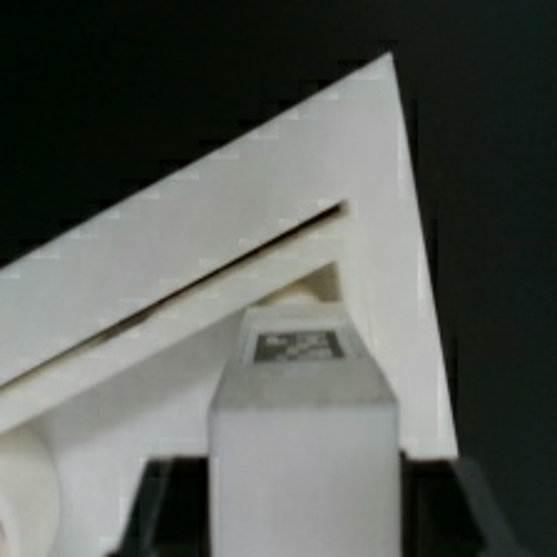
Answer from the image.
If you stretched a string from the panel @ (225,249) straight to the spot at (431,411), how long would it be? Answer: They're about 70mm apart.
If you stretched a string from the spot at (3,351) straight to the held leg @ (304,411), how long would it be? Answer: They're about 114mm apart.
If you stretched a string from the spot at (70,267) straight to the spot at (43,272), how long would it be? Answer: They're about 9mm apart.
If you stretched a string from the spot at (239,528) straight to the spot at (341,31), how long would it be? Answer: They're about 114mm apart.
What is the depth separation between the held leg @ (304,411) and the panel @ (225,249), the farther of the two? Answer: 60mm, approximately.
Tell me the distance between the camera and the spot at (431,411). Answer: 122mm.
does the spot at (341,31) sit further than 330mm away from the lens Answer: No.
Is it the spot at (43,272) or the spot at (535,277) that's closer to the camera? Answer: Pretty sure it's the spot at (43,272).
